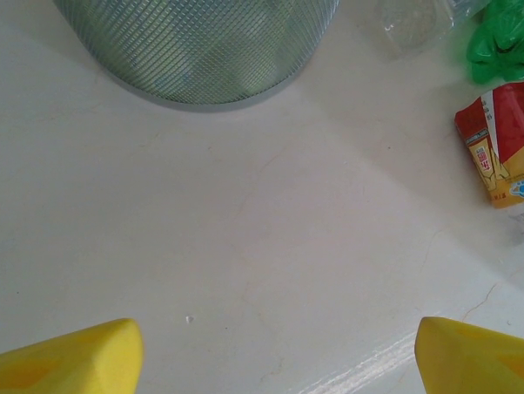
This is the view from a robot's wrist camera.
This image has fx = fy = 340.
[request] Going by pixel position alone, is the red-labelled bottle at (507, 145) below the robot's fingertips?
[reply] no
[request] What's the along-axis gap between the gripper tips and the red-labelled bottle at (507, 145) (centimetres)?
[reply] 18.6
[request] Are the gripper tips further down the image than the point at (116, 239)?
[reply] yes
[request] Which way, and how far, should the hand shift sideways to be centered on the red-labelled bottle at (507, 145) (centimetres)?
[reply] right by 17.6
